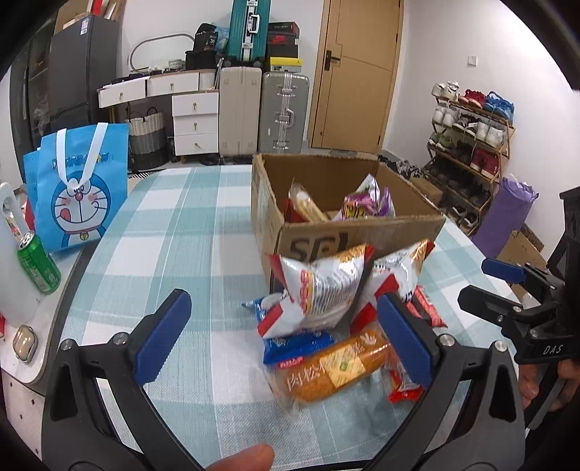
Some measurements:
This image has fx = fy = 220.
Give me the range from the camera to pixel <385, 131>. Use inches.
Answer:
The camera is 114.4 in from pixel <385, 131>.
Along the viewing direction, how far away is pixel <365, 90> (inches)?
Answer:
95.4 in from the camera.
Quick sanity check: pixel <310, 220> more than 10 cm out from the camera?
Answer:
Yep.
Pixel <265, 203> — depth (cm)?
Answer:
Looks like 24.4 cm.
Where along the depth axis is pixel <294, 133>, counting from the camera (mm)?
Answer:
Roughly 1842 mm from the viewpoint.
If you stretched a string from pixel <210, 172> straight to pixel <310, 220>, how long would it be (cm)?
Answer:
~40.4 cm
